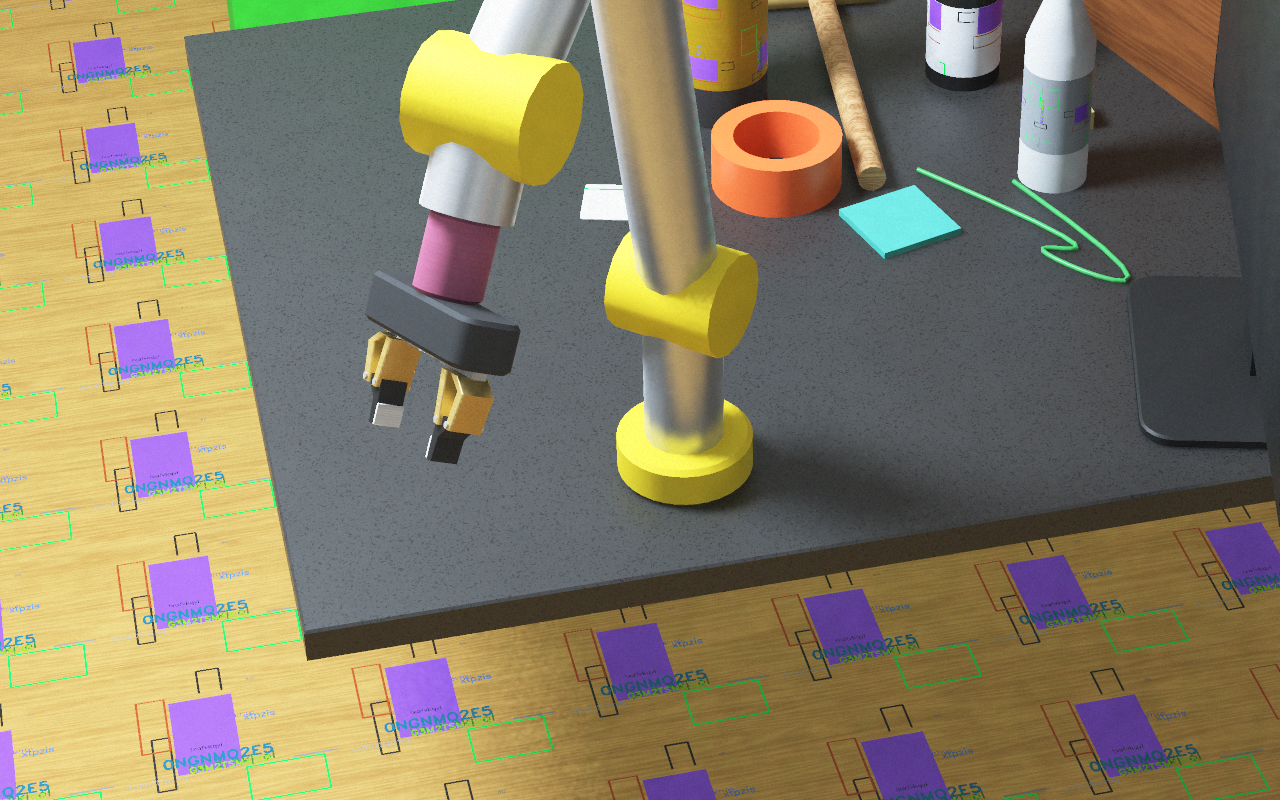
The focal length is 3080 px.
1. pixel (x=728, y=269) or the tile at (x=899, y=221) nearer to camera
Pixel (x=728, y=269) is nearer.
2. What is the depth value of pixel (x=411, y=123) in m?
1.94 m.
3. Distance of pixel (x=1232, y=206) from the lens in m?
Somewhere near 2.51 m.
